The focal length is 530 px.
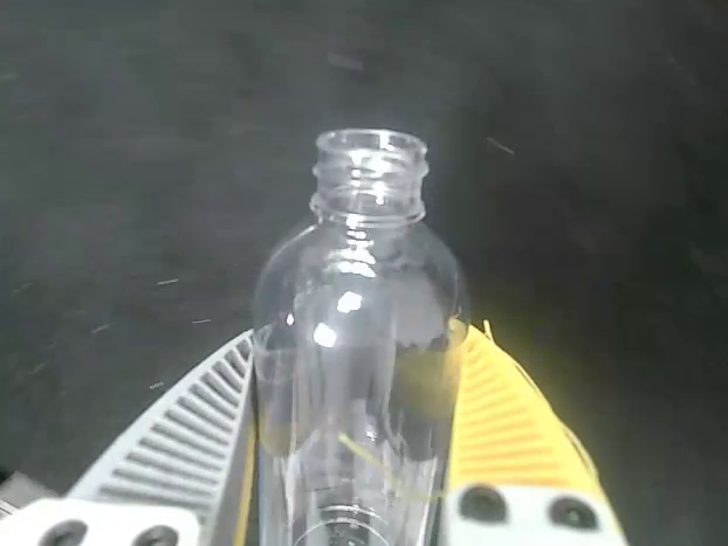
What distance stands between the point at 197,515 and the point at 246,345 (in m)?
0.04

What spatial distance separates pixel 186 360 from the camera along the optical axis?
17.4 centimetres

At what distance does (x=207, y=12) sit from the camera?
140mm

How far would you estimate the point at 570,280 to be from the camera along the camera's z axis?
151 mm

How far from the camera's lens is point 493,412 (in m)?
0.10

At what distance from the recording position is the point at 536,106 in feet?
0.45

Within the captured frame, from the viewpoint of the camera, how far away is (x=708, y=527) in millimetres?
169

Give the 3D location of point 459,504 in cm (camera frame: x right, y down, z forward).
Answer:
(1.4, 3.3, 7.7)

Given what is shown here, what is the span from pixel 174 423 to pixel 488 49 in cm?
11.3

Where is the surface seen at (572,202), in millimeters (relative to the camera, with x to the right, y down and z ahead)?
(56, -19, 145)

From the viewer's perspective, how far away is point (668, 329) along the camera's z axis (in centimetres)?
15.3

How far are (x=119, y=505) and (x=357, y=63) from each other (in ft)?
0.38

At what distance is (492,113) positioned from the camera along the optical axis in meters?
0.14

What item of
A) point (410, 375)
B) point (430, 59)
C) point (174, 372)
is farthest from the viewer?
point (174, 372)

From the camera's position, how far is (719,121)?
0.13 meters

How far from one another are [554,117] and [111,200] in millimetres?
128

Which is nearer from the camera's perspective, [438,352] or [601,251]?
[438,352]

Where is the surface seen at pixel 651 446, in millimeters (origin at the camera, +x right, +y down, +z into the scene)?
(86, 52, 164)

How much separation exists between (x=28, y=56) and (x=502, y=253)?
0.15 m

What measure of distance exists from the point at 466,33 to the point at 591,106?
1.45 inches

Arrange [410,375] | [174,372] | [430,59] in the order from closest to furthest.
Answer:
[410,375]
[430,59]
[174,372]

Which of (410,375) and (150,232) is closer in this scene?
(410,375)
